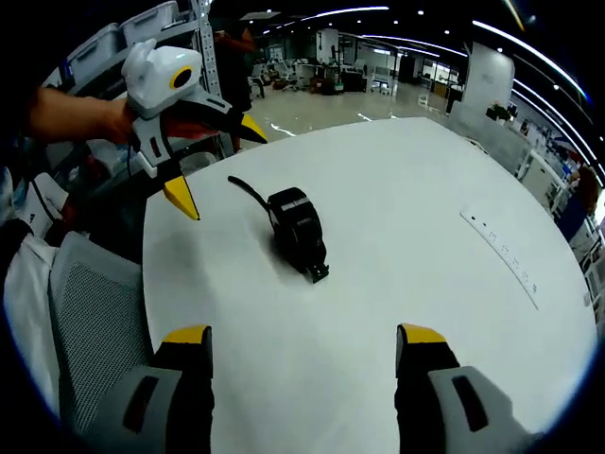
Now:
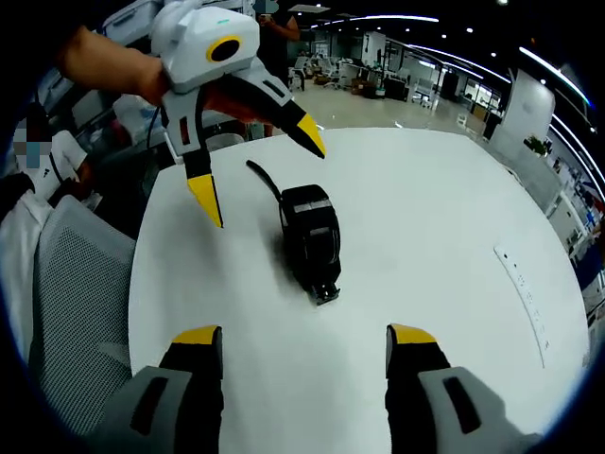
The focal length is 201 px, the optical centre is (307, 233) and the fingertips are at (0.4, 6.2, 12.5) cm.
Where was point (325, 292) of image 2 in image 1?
[317, 270]
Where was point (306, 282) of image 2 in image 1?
[300, 266]
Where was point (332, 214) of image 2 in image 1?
[311, 207]
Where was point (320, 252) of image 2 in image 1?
[308, 236]
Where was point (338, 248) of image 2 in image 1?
[321, 233]
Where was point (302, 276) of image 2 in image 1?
[295, 262]
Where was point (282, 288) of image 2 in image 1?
[280, 275]
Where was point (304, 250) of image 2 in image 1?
[295, 238]
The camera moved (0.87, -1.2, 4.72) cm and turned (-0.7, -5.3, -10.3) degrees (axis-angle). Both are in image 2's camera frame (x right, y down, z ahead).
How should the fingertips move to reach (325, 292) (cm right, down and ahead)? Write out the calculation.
Same point in image 1: (317, 270)
Lens distortion: small
Corrected for the turn = (317, 270) rotated by (0.7, 5.3, 10.3) degrees = (329, 271)
Parallax in y = 271 - 292 = -21 px
Pixels from centre = 271 - 233 = 38 px
Depth = (focal length * move down - pixels from centre * move ahead) / parallax = (201 * (-1.2) - 38 * 4.72) / (-21) = (-241.2 - 179.36) / (-21) = -420.56 / (-21) = 20.0 cm
Right of the camera ~ 1.9 cm
Down from the camera ~ 6.0 cm
Offset = (right, down, depth) - fingertips = (1.9, 6.0, 20.0) - (0.4, 6.2, 12.5) = (1.5, -0.2, 7.5) cm
Between the fingers? no
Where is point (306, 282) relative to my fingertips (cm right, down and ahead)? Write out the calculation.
Same point in image 1: (300, 266)
Lens distortion: too large to triangulate
Depth ~ 19.6 cm
Right of the camera = (x - centre x) * depth / focal length = (306 - 307) * 19.6 / 201 = -0.1 cm
Down from the camera = (y - centre y) * depth / focal length = (282 - 233) * 19.6 / 201 = 4.8 cm
Offset = (right, down, depth) - fingertips = (-0.1, 4.8, 19.6) - (0.4, 6.2, 12.5) = (-0.5, -1.4, 7.1) cm
Between the fingers? no
